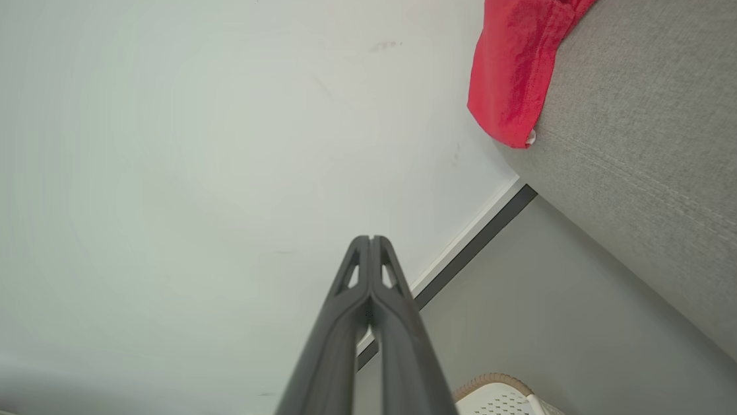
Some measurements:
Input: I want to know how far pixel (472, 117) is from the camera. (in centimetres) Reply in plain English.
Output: Pixel (472, 117) sits 58.6 cm from the camera.
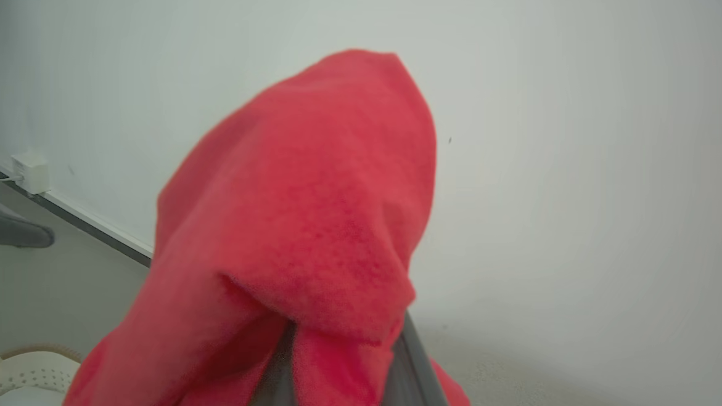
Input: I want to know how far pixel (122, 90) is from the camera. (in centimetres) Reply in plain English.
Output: Pixel (122, 90) sits 65.2 cm from the camera.
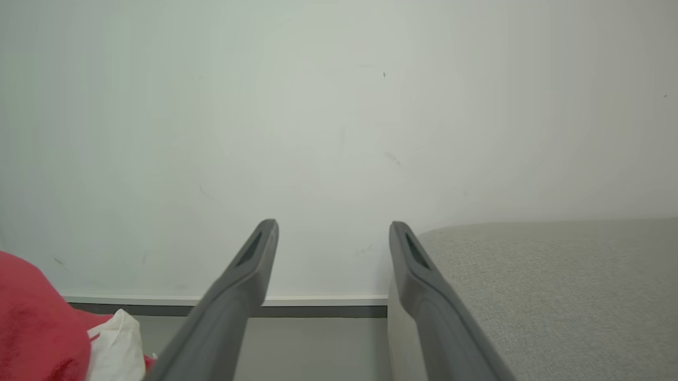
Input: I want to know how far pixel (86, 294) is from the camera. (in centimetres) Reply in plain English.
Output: Pixel (86, 294) sits 77.2 cm from the camera.
